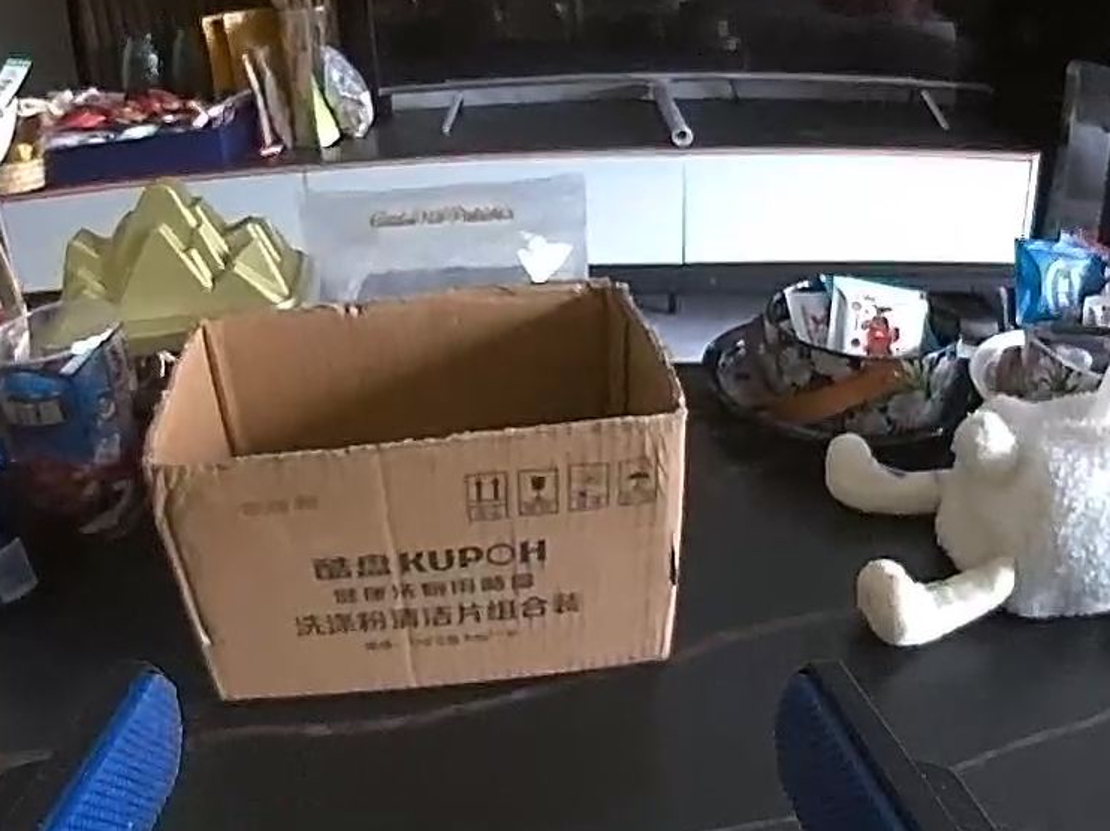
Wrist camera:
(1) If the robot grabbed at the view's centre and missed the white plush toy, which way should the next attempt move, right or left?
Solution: Right
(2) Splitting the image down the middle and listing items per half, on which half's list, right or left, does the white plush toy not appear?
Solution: Left
